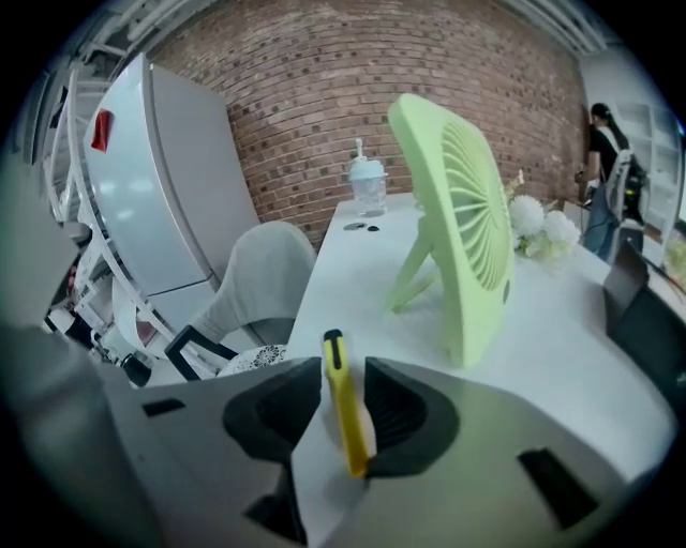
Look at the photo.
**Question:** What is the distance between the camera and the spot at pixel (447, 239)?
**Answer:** 6.2 centimetres

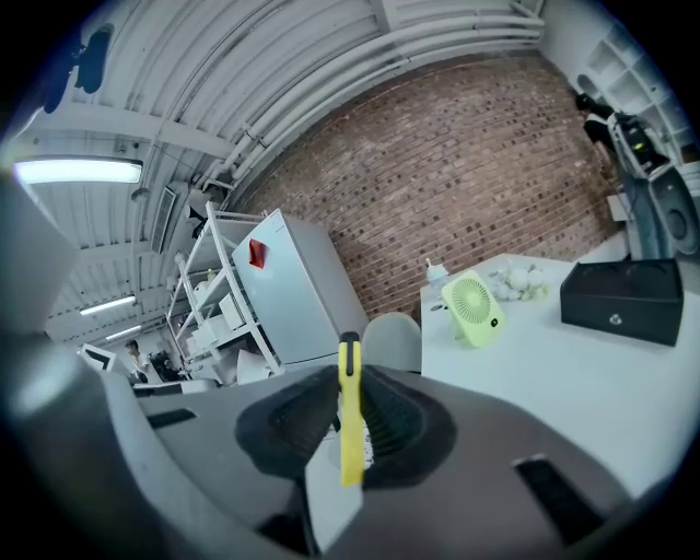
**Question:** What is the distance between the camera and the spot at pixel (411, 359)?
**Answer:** 64.9 centimetres

